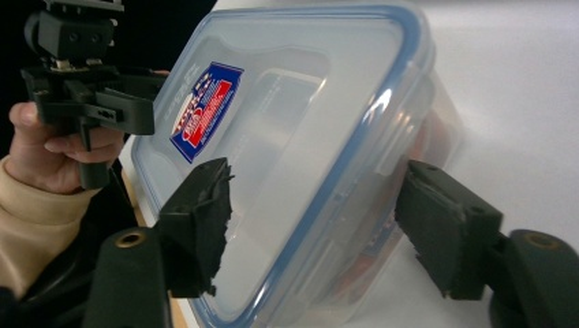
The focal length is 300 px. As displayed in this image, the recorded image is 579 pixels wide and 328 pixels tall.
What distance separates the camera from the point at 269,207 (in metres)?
0.10

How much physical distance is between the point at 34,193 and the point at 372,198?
0.32 meters

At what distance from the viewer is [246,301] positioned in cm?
8.8

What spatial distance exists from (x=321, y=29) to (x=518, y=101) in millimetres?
85

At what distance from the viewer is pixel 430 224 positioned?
76mm

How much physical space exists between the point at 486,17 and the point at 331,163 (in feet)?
0.40

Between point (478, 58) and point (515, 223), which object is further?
point (478, 58)

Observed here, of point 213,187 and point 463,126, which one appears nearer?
point 213,187

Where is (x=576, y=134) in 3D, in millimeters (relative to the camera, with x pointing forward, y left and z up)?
(104, -101, 10)

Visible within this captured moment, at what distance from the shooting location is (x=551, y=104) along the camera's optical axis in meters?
0.11

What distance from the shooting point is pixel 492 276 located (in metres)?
0.07

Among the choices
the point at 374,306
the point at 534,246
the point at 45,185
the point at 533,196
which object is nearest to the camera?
the point at 534,246

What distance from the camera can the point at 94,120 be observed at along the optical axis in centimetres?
21.5

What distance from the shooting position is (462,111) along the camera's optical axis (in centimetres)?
13.2

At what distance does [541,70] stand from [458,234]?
3.87 inches

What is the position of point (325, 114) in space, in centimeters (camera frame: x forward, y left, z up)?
(9.4, -1.2, 1.6)

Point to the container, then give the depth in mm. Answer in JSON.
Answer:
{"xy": [287, 123], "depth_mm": 104}

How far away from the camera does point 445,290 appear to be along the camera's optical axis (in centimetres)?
7.1
